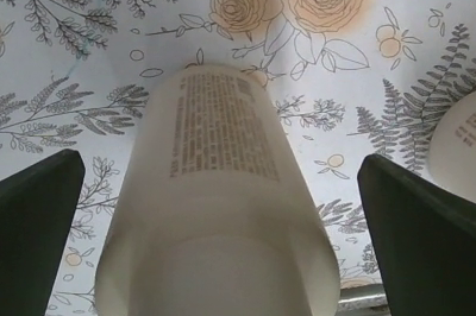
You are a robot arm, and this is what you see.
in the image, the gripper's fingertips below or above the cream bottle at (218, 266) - above
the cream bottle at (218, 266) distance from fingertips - 5cm
